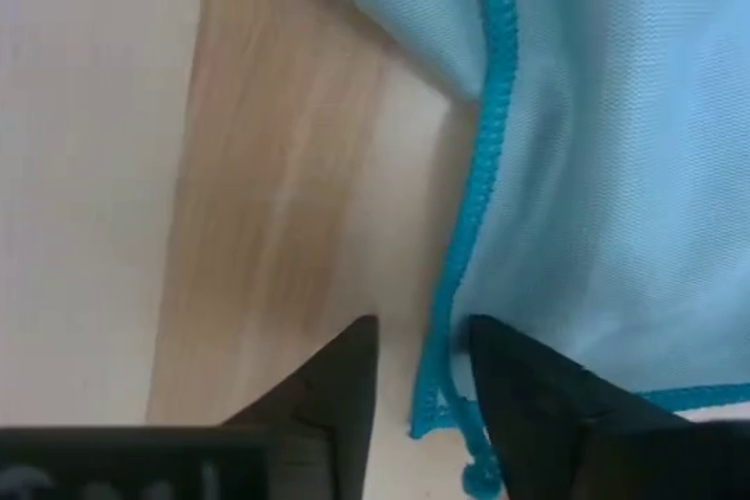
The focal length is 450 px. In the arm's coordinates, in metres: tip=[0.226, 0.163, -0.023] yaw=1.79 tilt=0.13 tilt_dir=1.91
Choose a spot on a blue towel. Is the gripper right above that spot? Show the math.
Blue towel: at (635, 247)
Where the gripper would land: (424, 328)
Offset right in the image ≈ 0.041 m
Offset up in the image ≈ 0.025 m
Image right, in the arm's axes = (cos(yaw), sin(yaw)) = (cos(1.79), sin(1.79)) = (-0.217, 0.976)
Image up, in the arm's axes = (-sin(yaw), cos(yaw)) = (-0.976, -0.217)
Move = offset right × image right + offset up × image up = 0.041 × (-0.217, 0.976) + 0.025 × (-0.976, -0.217) = (-0.033, 0.035) m
New position = tip + move = (0.226, 0.163) + (-0.033, 0.035) = (0.193, 0.198) m
Distance to move = √((-0.033)² + 0.035²) = 0.048 m
Lined up (within 0.02 m)? 0.048 ≥ 0.02, so no
